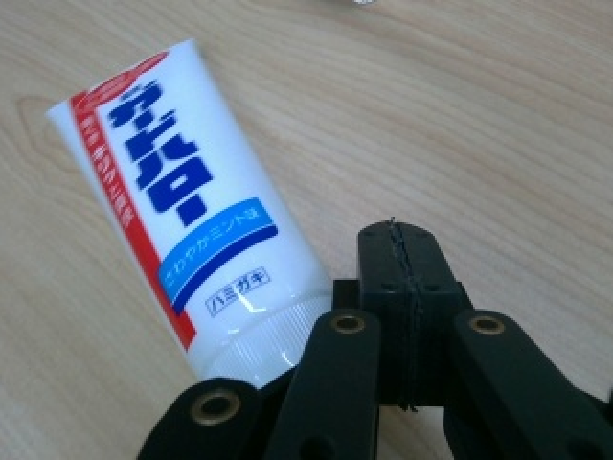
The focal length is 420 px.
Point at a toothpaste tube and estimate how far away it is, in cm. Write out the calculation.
Location: (234, 276)
Opposite edges: (135, 259), (269, 182)
Apparent size = √((269 - 135)² + (259 - 182)²) = 155 px
Real size ≈ 4.8 cm
Distance = focal length × real size / apparent size = 420 × 4.8 / 155 = 13.0 cm
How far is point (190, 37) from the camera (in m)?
0.175
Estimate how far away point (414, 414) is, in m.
0.113
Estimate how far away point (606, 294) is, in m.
0.125
